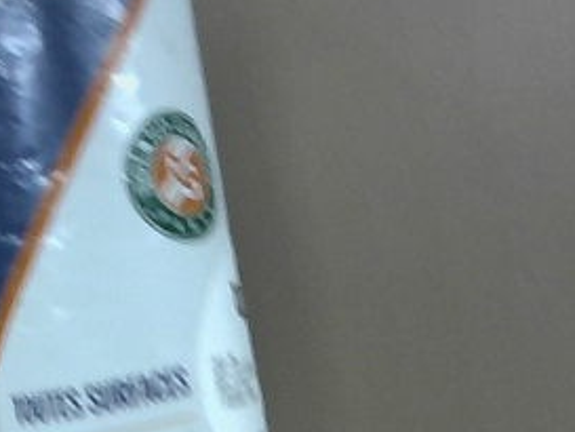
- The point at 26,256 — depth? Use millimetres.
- approximately 204 millimetres
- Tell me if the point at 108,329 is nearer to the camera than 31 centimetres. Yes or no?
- yes
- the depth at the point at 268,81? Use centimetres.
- approximately 29.4 centimetres
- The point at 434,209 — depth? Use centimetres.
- approximately 30.4 centimetres
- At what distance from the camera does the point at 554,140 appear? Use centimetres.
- approximately 31.5 centimetres
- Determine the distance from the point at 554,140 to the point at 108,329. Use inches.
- approximately 6.6 inches
